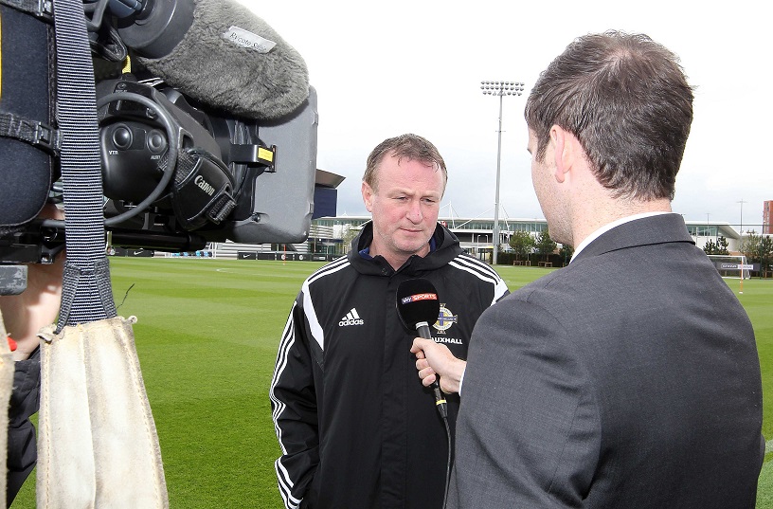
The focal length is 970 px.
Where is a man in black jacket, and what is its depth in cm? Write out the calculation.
Location: (369, 345)
Endpoints: (338, 504), (423, 140)
Apparent size = √((423 − 338)² + (504 − 140)²) = 374 px
Real size ≈ 78.3 cm
Depth = focal length × real size ÷ apparent size = 970 × 78.3 ÷ 374 = 203.1 cm
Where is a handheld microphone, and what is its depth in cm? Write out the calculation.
Location: (421, 318)
Endpoints: (412, 280), (443, 418)
Apparent size = √((443 − 412)² + (418 − 280)²) = 141 px
Real size ≈ 28.0 cm
Depth = focal length × real size ÷ apparent size = 970 × 28.0 ÷ 141 = 192.6 cm
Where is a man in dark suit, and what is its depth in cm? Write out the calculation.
Location: (609, 317)
Endpoints: (602, 506), (617, 32)
Apparent size = √((617 − 602)² + (506 − 32)²) = 474 px
Real size ≈ 56.3 cm
Depth = focal length × real size ÷ apparent size = 970 × 56.3 ÷ 474 = 115.2 cm
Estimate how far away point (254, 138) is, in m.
1.340
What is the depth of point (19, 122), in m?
1.002
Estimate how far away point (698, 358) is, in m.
1.144
